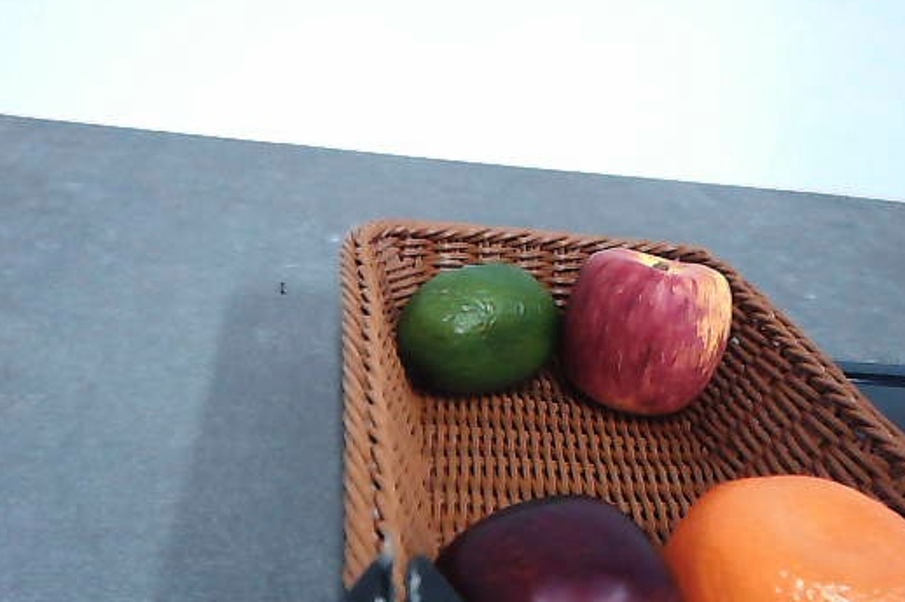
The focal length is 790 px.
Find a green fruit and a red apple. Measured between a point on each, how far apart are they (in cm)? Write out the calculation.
Green fruit: pixel (477, 328), depth: about 33.4 cm
Red apple: pixel (647, 328), depth: about 33.0 cm
Difference in the image plane: about 7.0 cm
Depth difference = 33.4 - 33.0 = 0.4 cm
Straight-line distance = sqrt(difference in the image plane^2 + depth difference^2) = sqrt(7.0^2 + 0.4^2) = 7.0 cm
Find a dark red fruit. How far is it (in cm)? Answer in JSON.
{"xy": [577, 601], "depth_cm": 19.2}
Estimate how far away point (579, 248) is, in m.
0.41
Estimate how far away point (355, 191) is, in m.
0.63
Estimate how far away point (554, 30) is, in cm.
66.9
